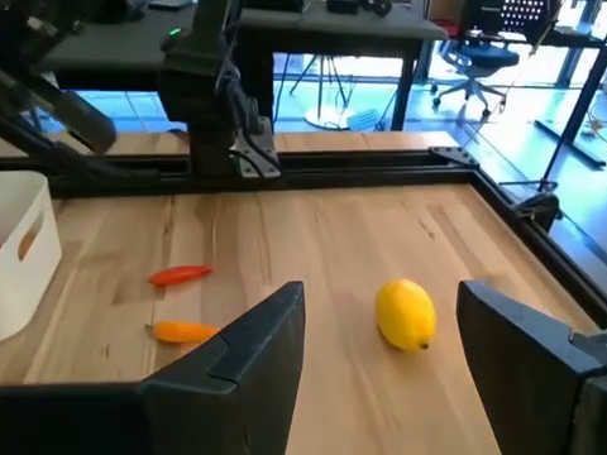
(1) Would point (x=497, y=288) be more than 100 centimeters from the camera in this shot? Yes or no?
Solution: No.
(2) Are the camera and point (x=85, y=368) separated by more than 10 centimeters? Yes or no?
Solution: Yes.
(3) What's the z-distance of point (x=464, y=335) from the camera in centimeters? Tell me briefly.
Solution: Looks like 9.6 centimeters.
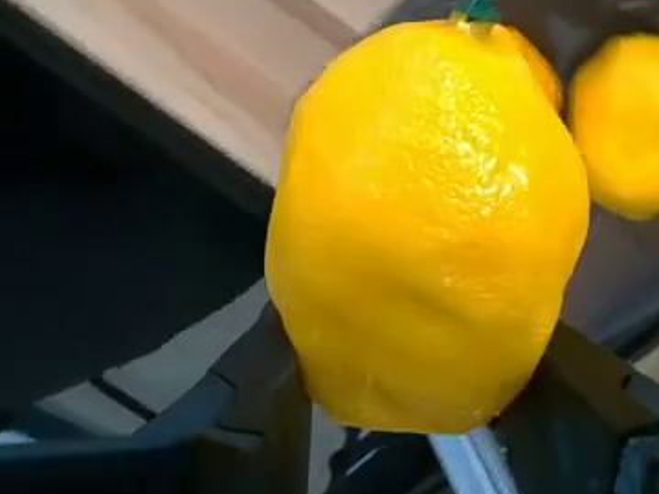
(4) Would point (x=502, y=269) be more than 4 centimeters from the camera in this shot? Yes or no?
Solution: Yes.
(5) Are the camera and point (x=423, y=254) separated by more than 3 centimeters? Yes or no?
Solution: Yes.
(6) What's the z-distance of point (x=489, y=109) from the camera in centimeters? Tell me briefly.
Solution: Looks like 7.3 centimeters.
